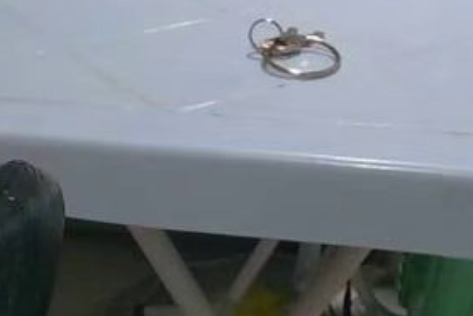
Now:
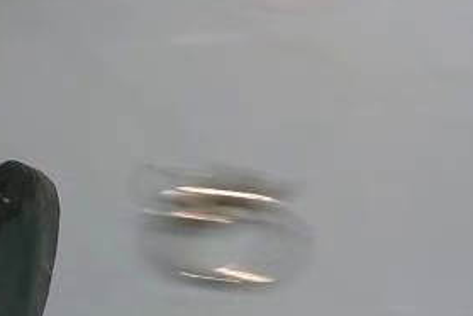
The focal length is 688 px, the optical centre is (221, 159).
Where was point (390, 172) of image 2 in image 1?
[383, 24]
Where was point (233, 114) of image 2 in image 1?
[270, 3]
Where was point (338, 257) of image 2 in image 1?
[363, 59]
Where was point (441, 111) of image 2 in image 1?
out of view
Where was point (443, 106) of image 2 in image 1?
out of view
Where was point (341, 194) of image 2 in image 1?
[356, 34]
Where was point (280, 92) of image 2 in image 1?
out of view
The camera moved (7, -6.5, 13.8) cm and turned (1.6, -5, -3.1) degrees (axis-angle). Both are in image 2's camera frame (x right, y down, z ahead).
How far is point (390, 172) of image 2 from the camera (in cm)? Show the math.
Same point in image 1: (383, 24)
Lens distortion: small
Corrected for the turn = (383, 24) rotated by (-1.6, 5, 3.1) degrees = (454, 51)
Disparity in y = 51 - 172 = -121 px
Pixels from centre = 51 - 159 = -108 px
Depth = (focal length · move down - pixels from centre · move ahead) / disparity = (688 · (-6.5) - (-108) · 13.8) / (-121) = (-4472 - (-1490.4)) / (-121) = -2981.6 / (-121) = 24.6 cm
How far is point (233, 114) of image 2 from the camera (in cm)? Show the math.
Same point in image 1: (270, 3)
Lens distortion: small
Corrected for the turn = (270, 3) rotated by (-1.6, 5, 3.1) degrees = (338, 26)
Disparity in x = 338 - 233 = 105 px
Pixels from centre = 338 - 221 = 117 px
Depth = (focal length · move right - pixels from centre · move ahead) / disparity = (688 · 7 - 117 · 13.8) / 105 = (4816 - 1614.6) / 105 = 3201.4 / 105 = 30.5 cm
